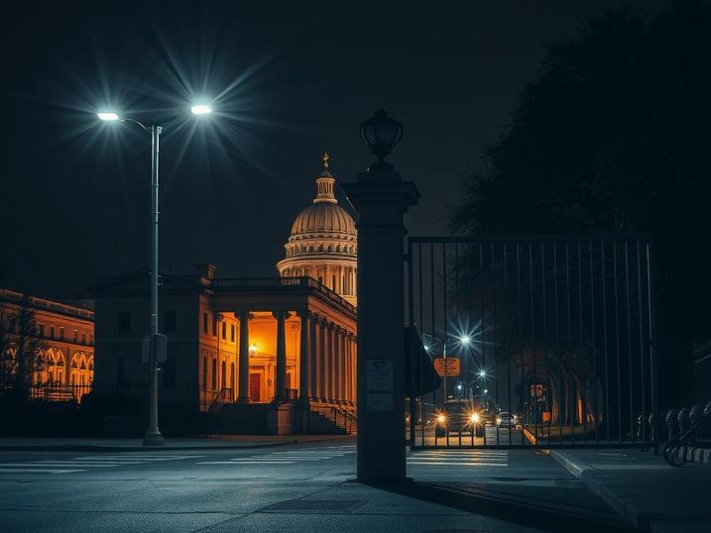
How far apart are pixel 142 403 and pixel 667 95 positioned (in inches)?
1624

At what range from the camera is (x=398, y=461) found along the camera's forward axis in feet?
48.9

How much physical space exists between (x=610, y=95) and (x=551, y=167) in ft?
9.59

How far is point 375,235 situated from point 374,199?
43 cm

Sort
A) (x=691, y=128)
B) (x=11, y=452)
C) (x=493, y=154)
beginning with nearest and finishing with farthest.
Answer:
1. (x=691, y=128)
2. (x=11, y=452)
3. (x=493, y=154)

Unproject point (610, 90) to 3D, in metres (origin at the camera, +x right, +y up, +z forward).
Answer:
(7.43, 5.13, 37.01)

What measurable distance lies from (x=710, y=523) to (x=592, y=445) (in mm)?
7175

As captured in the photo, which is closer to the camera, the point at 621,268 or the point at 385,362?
the point at 385,362

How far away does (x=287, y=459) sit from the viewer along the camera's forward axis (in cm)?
2735

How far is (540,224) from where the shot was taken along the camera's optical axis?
38.0m

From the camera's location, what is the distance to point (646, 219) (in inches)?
1129

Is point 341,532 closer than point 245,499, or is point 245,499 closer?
point 341,532

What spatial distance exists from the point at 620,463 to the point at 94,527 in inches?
455

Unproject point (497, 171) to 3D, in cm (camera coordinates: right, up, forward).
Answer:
(460, 307, 4115)

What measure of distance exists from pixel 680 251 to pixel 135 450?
1584 cm

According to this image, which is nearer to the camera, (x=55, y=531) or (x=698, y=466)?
(x=55, y=531)

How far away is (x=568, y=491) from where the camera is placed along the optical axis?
575 inches

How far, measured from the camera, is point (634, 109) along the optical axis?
116 ft

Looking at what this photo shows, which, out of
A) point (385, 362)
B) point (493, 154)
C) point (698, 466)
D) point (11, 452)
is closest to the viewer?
point (385, 362)

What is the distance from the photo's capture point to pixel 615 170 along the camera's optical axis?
31.6 m

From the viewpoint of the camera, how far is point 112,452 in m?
33.2

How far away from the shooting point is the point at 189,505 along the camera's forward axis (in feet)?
41.2

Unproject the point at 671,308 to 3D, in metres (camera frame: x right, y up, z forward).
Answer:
(6.99, -0.93, 28.05)
